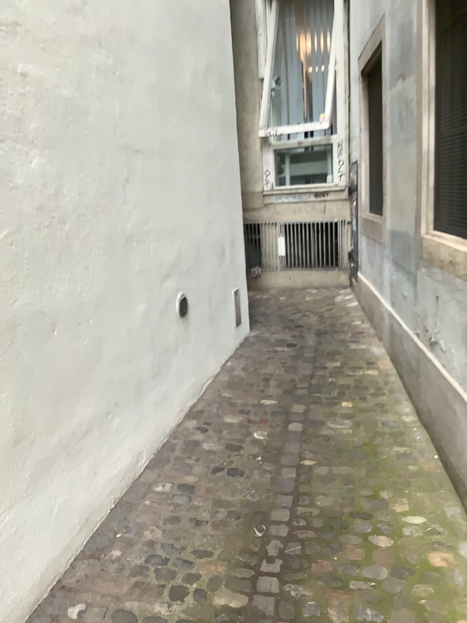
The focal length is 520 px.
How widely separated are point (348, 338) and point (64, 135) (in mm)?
2929

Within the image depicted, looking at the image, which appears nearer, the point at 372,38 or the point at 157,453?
the point at 157,453

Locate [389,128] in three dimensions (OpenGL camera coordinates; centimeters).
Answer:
(102, 119, -342)

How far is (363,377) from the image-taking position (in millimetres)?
3613

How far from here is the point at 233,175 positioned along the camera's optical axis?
4373 mm

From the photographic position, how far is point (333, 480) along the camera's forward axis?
256cm

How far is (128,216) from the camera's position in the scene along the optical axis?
2.62 meters

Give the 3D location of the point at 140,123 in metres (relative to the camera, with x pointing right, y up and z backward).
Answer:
(-0.49, 0.98, -2.74)

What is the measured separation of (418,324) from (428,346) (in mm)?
218

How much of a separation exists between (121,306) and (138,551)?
1.10 m

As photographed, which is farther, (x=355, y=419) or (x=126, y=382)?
(x=355, y=419)

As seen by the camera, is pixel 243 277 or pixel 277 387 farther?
pixel 243 277

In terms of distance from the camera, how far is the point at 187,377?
3.36 metres

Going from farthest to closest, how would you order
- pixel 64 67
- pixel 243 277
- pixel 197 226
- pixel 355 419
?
pixel 243 277 → pixel 197 226 → pixel 355 419 → pixel 64 67

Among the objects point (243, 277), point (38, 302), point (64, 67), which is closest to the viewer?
point (38, 302)

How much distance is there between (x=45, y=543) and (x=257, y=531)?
86 centimetres

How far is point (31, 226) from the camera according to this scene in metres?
1.92

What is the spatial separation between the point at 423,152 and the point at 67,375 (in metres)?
2.11

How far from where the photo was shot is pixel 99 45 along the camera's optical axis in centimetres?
235

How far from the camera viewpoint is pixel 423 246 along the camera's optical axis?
2.72m

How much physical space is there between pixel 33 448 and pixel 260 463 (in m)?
1.22

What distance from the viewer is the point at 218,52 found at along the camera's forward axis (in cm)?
401

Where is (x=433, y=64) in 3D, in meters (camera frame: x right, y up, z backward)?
(0.99, 1.21, -2.57)
